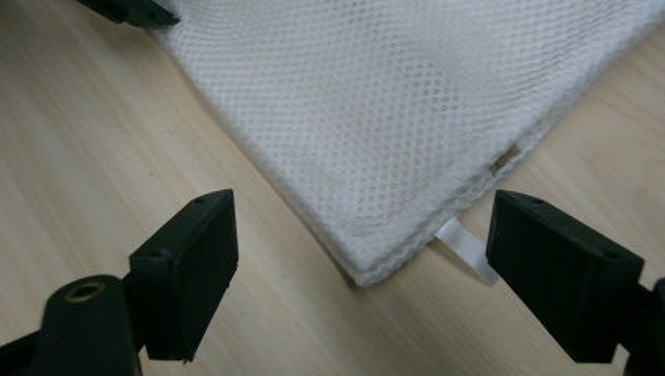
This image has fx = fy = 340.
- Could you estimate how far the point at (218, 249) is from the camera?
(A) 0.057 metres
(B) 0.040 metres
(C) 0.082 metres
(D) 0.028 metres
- C
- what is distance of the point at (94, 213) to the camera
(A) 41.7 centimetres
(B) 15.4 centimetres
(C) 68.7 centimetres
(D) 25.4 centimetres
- B
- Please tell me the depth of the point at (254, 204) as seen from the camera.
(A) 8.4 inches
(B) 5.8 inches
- B
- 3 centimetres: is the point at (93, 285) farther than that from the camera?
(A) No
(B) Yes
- B
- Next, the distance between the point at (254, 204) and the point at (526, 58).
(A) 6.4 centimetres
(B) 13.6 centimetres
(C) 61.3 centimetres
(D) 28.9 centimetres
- B
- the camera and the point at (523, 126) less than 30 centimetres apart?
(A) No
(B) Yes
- B
